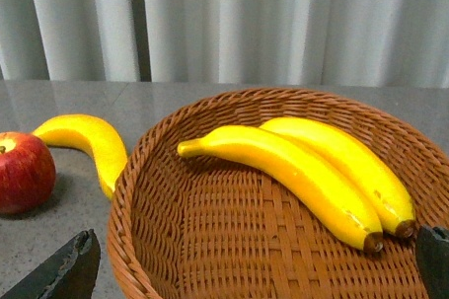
**If someone blew on the banana seen at (317, 184) from the side facing away from the middle of the photo, which way would it drift in the image, right or left?**
Left

**To slide the banana seen at (317, 184) away from the centre of the photo, which side of it should I push, right or left?**
Left

